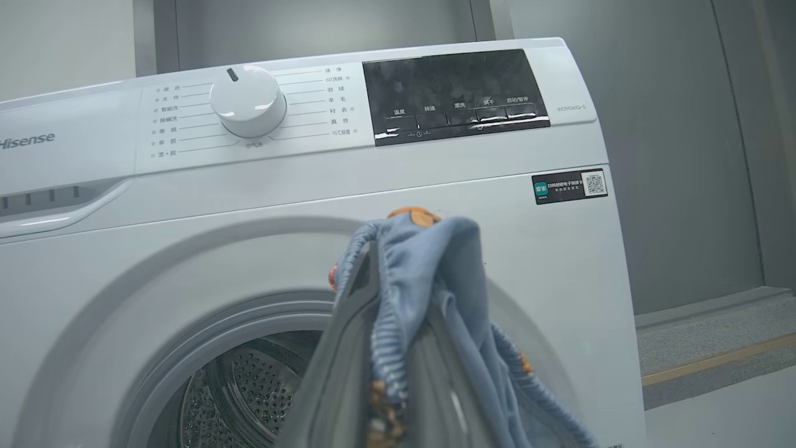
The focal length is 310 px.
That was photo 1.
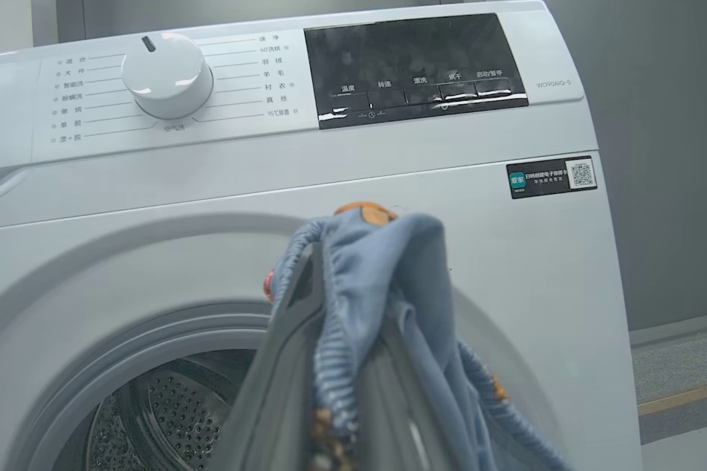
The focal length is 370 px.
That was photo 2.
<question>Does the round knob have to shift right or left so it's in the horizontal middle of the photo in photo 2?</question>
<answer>right</answer>
